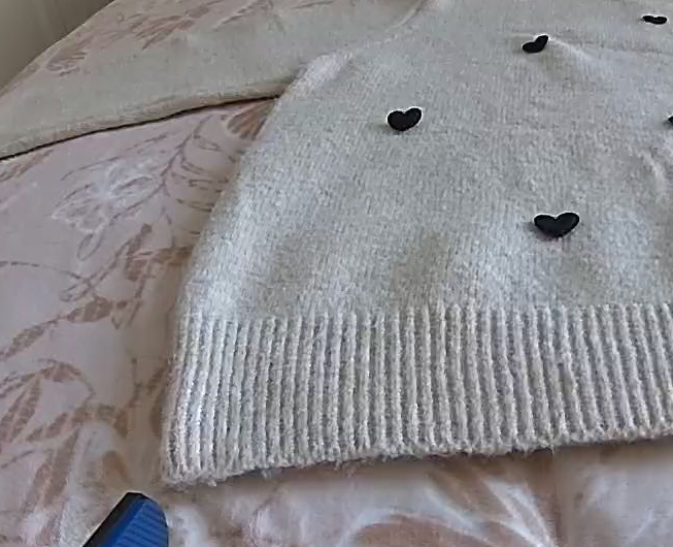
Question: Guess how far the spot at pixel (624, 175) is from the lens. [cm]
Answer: 28.5 cm

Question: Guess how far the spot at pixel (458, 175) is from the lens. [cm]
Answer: 31.0 cm

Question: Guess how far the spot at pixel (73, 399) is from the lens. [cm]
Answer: 25.3 cm

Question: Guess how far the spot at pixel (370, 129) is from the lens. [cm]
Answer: 36.2 cm

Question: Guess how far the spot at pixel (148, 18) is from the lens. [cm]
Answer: 69.2 cm

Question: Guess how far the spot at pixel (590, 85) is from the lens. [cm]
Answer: 35.9 cm

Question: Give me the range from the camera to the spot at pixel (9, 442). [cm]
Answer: 24.2 cm

